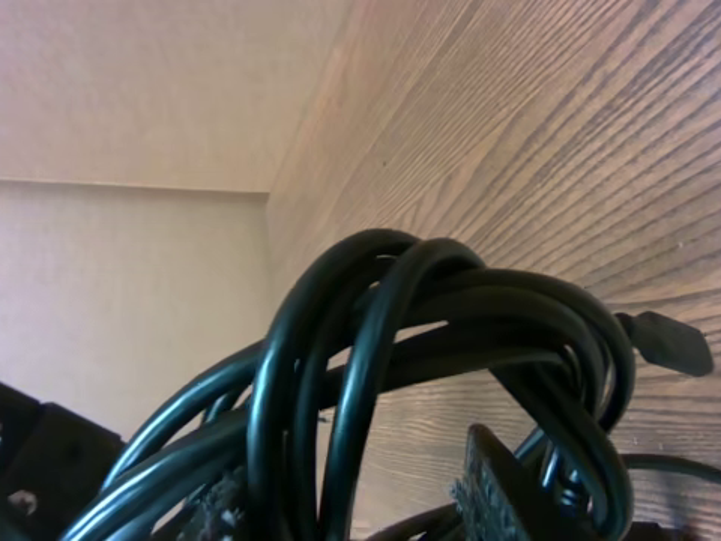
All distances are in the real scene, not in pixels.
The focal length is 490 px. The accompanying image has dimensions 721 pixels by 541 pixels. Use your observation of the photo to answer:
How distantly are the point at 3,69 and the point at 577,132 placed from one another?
61.7cm

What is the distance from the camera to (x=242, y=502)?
0.215ft

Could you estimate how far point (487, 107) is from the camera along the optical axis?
308 mm

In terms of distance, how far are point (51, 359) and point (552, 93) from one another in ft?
2.703

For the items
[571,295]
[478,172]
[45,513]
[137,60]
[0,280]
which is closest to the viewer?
[571,295]

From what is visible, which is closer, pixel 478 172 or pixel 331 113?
pixel 478 172

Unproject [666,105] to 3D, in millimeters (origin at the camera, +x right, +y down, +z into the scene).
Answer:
(128, -69, 195)

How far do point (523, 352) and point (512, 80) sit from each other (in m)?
0.246

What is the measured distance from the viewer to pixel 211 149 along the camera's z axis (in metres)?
0.763

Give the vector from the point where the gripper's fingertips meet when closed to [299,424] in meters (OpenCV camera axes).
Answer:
(-0.014, -0.012, -0.022)

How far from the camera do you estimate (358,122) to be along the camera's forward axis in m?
0.514

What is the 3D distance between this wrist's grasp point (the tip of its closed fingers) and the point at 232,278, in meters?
0.864

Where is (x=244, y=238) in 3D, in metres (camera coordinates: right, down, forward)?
(-0.223, -0.062, 0.954)

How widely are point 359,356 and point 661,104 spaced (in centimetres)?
19.7

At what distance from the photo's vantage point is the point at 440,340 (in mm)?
79

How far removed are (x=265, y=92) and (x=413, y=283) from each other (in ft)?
2.076

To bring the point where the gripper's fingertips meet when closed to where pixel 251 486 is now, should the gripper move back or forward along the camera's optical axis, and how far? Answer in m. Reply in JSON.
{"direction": "back", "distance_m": 0.026}

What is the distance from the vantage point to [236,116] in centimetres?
68.8

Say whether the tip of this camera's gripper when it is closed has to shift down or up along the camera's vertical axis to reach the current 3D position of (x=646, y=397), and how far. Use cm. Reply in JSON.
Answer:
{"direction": "down", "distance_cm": 2.3}

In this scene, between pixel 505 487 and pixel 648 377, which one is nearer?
pixel 505 487

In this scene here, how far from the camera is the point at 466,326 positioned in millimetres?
81

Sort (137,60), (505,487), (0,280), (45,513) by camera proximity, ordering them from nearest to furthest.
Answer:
1. (505,487)
2. (45,513)
3. (137,60)
4. (0,280)

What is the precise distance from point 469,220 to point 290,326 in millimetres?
279

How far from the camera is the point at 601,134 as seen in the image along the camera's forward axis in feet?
0.743

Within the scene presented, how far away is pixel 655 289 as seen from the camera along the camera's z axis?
204 millimetres

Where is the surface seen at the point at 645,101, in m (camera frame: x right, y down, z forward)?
(0.124, -0.074, 0.205)

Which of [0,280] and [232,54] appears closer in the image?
[232,54]
